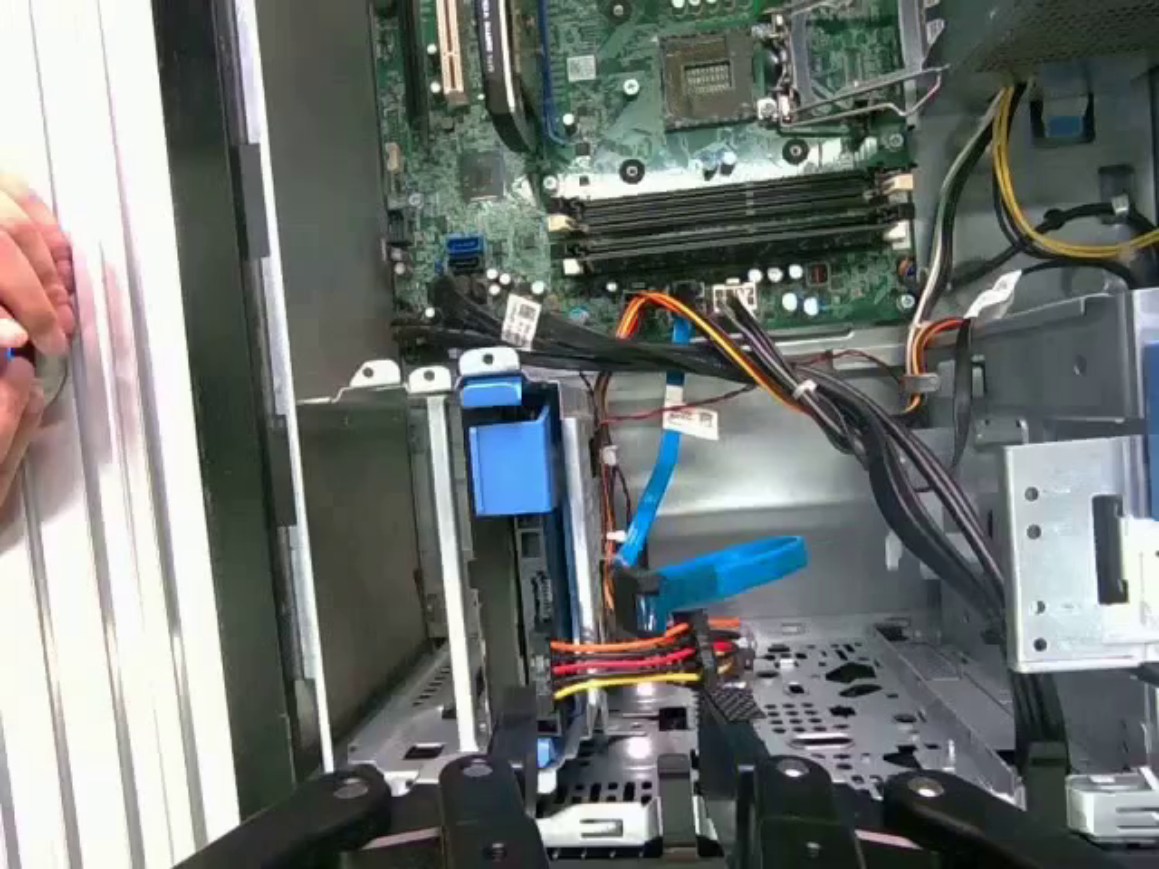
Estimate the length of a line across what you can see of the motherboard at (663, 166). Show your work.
True size ≈ 24.4 cm
Edge pixels: (384, 166), (909, 166)
Apparent size = 909 - 384 = 525 px
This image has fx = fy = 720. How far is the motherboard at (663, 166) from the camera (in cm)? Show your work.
Distance from the camera = focal length × true size / apparent size = 720 × 24.4 / 525 = 33.5 cm
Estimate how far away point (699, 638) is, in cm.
21.5
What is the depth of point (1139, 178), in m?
0.32
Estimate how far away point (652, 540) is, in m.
0.36
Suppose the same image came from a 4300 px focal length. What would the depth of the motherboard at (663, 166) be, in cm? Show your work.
Distance from the camera = focal length × true size / apparent size = 4300 × 24.4 / 525 = 199.8 cm
